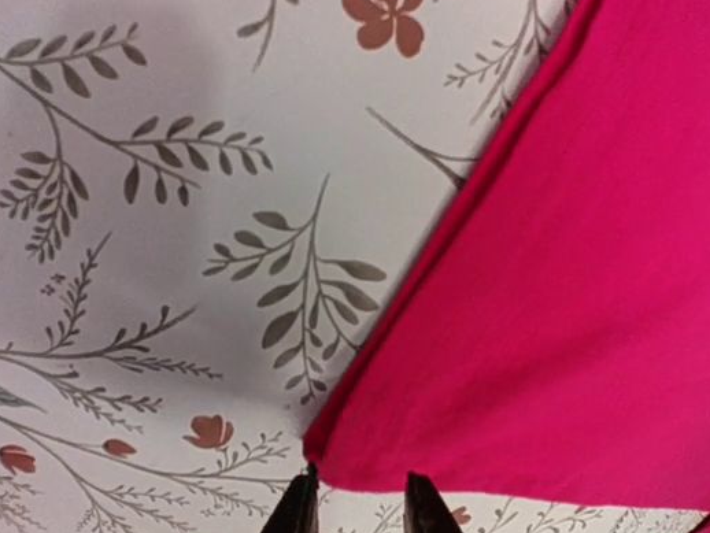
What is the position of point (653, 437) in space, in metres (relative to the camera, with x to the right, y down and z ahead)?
(0.139, 0.081, 0.179)

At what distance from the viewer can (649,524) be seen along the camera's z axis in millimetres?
232

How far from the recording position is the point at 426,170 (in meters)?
0.098

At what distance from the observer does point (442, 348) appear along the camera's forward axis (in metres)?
0.115

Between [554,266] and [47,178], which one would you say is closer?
[47,178]

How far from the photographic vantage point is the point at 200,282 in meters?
0.094

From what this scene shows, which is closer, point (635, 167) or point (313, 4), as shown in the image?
point (313, 4)

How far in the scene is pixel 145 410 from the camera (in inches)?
3.99

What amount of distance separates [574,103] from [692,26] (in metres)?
0.056

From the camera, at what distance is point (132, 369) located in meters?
0.096

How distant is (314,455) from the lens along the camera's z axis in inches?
4.69

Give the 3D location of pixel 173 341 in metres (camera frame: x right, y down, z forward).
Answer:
(-0.040, 0.017, 0.097)

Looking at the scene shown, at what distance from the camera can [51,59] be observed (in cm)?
6.8

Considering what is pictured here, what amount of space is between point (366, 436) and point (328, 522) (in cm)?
4.1

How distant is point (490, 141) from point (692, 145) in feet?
0.249

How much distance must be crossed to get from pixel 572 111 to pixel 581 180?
1.8 cm

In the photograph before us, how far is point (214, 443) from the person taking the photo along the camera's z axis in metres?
0.110

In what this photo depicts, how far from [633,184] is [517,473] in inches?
4.16

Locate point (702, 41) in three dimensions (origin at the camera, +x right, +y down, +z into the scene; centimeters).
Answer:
(10.4, -6.7, 10.2)

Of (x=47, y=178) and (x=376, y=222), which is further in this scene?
(x=376, y=222)

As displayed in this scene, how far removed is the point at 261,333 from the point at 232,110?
4.8 cm

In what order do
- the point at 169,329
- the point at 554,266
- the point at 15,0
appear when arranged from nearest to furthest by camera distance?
the point at 15,0
the point at 169,329
the point at 554,266

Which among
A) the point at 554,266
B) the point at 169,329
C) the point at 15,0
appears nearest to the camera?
the point at 15,0
